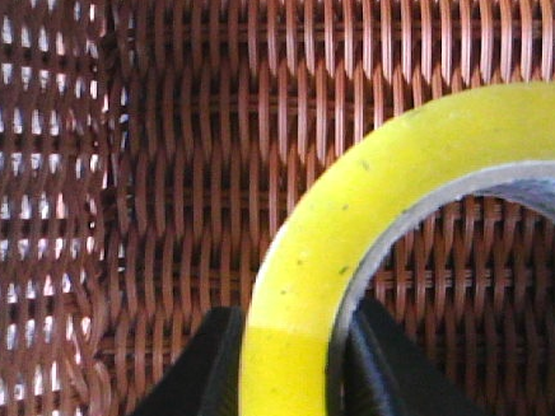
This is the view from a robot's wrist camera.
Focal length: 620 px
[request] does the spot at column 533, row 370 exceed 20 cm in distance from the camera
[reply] no
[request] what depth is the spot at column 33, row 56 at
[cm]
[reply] 17 cm
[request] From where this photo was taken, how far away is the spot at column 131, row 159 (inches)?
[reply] 7 in
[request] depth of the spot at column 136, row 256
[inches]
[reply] 7 in
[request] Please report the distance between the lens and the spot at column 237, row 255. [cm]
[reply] 19 cm
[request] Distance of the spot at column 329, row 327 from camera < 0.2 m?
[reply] yes
